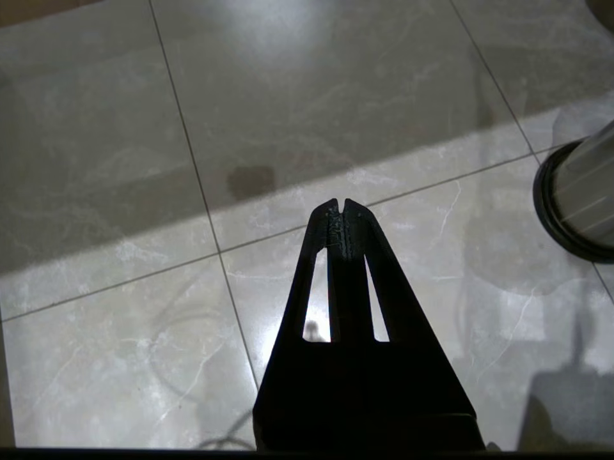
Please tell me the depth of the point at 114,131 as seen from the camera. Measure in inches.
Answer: About 31in.
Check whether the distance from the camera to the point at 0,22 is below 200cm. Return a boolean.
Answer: True
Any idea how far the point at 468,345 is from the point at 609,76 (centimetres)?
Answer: About 63cm.
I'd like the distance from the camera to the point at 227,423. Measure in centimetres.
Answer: About 64cm.
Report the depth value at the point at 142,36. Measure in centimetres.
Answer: About 86cm.
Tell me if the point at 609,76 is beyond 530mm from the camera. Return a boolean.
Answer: True
